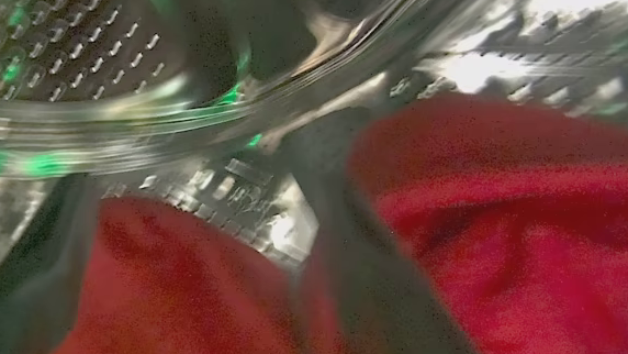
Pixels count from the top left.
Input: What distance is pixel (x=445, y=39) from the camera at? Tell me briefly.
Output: Roughly 363 mm from the viewpoint.
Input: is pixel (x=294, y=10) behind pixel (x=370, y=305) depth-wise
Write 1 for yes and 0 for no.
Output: 1
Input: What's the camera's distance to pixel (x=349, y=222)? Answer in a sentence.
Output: It's about 93 mm away.
